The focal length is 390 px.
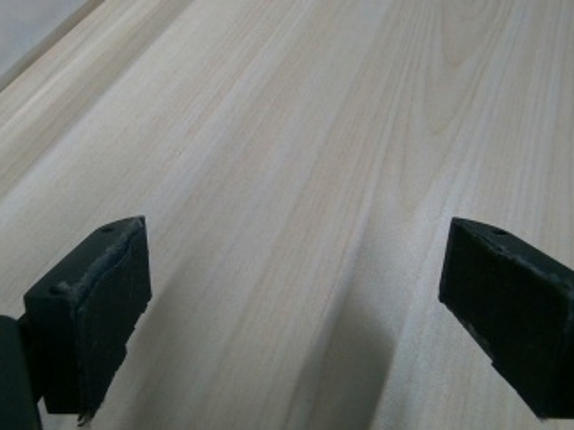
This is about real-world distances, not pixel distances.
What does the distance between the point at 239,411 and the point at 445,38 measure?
7.23 inches

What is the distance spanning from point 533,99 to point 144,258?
0.595 ft

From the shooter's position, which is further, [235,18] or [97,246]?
[235,18]

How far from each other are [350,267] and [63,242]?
0.089 m

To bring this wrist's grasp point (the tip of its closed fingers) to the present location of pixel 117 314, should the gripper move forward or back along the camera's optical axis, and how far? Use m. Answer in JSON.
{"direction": "back", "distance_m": 0.039}

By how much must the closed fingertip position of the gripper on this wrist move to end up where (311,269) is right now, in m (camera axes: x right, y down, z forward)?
(0.005, 0.010, 0.011)

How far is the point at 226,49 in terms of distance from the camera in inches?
6.31

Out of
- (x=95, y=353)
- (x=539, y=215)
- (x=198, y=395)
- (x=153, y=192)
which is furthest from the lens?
(x=539, y=215)

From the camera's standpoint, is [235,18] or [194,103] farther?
[235,18]

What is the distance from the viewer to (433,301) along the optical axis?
0.128 m

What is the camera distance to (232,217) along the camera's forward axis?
5.02 inches

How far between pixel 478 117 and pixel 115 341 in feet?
0.534

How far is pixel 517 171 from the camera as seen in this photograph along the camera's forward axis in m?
0.160

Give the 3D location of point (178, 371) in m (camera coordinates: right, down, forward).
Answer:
(-0.030, 0.043, 0.104)

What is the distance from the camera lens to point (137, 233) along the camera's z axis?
0.276ft

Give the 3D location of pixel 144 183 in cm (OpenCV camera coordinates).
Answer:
(-4.8, -1.0, 12.7)

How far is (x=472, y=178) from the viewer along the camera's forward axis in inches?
6.06

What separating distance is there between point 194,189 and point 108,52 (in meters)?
0.070

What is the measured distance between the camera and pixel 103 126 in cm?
13.3

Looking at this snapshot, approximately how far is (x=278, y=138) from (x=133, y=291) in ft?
0.272

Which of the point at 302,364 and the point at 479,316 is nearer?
the point at 479,316

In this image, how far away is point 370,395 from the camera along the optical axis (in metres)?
0.112

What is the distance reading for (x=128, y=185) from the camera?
12.5cm

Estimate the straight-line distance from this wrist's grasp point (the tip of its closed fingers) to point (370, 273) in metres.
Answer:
0.031

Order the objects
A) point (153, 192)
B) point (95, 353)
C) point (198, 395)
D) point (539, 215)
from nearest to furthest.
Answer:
1. point (95, 353)
2. point (198, 395)
3. point (153, 192)
4. point (539, 215)

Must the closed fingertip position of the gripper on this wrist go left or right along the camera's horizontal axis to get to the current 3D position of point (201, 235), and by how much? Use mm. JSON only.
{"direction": "left", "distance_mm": 29}

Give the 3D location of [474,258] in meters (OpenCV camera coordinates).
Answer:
(0.037, 0.009, 0.079)
